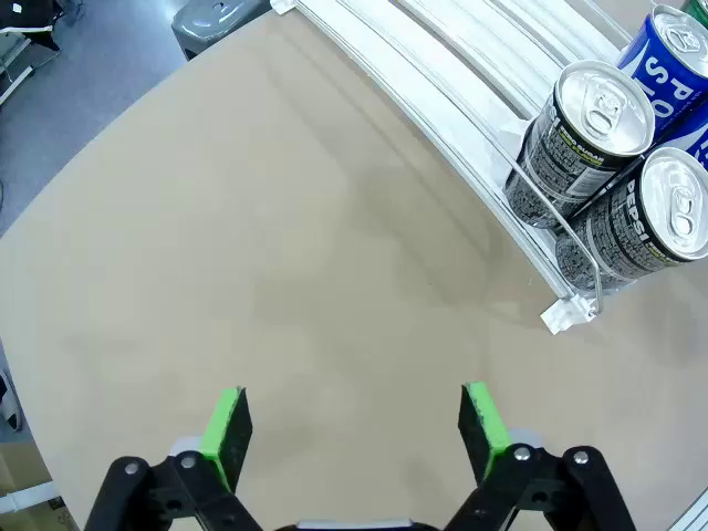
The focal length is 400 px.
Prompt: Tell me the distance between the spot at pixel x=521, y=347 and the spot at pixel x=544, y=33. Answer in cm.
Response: Roughly 27.0 cm.

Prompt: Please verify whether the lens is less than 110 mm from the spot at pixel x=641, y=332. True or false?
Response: False.

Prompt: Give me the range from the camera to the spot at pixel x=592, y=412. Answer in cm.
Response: That's 23.4 cm.

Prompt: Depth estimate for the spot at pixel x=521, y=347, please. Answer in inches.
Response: Roughly 9.8 in.

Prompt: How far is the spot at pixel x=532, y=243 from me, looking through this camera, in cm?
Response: 24.9 cm, roughly.

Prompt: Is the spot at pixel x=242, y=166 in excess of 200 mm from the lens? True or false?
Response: True.

